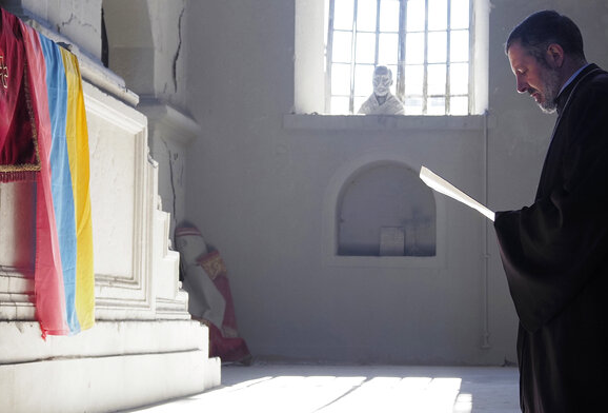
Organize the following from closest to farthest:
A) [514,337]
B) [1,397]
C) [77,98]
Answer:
[1,397] → [77,98] → [514,337]

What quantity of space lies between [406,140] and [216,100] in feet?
6.93

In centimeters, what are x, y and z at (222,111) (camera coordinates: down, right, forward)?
(-103, -88, 1203)

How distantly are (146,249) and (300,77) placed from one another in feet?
17.7

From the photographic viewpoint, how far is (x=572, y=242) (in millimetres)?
3396

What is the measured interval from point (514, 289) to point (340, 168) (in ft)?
27.2

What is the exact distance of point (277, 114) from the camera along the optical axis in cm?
1196

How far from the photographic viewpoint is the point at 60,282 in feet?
18.0

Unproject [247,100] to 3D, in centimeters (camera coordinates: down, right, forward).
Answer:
(-114, -60, 1200)

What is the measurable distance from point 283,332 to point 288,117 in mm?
2298

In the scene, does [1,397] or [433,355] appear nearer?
[1,397]

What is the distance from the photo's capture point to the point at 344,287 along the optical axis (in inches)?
457

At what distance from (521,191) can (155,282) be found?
5.29 meters

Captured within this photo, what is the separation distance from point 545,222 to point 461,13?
10.3 meters

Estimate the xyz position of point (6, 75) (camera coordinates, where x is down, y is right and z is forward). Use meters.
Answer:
(-0.60, -1.37, 5.22)

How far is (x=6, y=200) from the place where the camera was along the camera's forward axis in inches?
209

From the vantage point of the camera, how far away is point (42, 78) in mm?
5551

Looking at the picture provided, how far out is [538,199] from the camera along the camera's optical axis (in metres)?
3.55

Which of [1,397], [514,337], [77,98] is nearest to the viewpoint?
[1,397]

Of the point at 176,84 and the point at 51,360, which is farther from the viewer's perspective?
the point at 176,84

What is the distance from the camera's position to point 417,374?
9507mm

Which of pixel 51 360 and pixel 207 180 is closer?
pixel 51 360

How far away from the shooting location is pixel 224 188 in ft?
39.2
